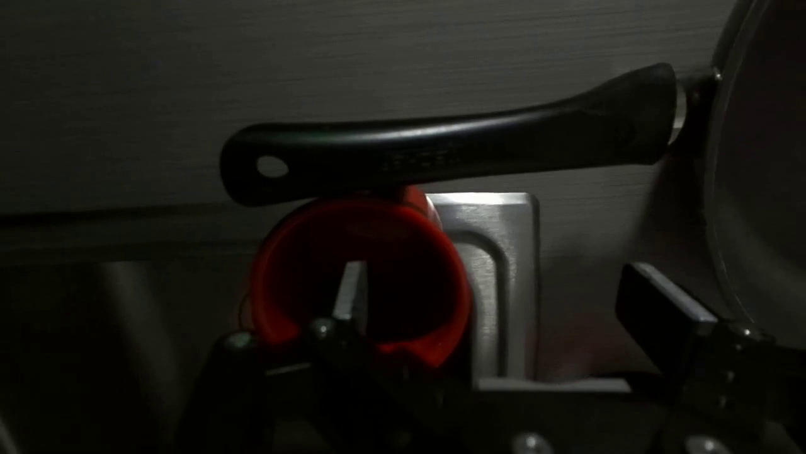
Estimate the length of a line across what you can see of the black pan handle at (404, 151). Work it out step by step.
True span ≈ 18.4 cm
Endpoints: (221, 179), (684, 109)
Span in pixels = sqrt((684 - 221)^2 + (179 - 109)^2) = 468 px
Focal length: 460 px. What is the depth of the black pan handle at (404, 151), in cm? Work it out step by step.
Depth = focal length * true span / span in pixels = 460 * 18.4 / 468 = 18.1 cm
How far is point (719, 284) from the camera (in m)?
0.217
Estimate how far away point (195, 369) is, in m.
0.518
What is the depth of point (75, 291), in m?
0.408
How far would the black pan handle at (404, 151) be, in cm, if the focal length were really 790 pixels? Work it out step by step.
Depth = focal length * true span / span in pixels = 790 * 18.4 / 468 = 31.1 cm
